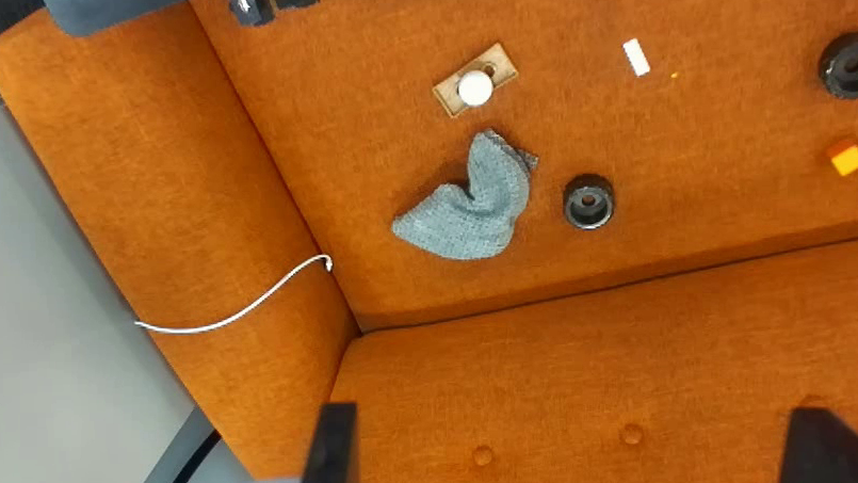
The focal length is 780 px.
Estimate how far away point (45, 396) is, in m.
0.931
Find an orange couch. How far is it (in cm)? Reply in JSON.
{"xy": [573, 380], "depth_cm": 92.4}
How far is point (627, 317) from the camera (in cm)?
95.0
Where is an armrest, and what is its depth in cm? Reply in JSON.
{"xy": [124, 102], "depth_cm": 86.8}
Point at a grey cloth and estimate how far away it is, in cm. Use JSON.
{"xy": [459, 225], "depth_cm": 93.0}
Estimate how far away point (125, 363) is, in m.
1.069
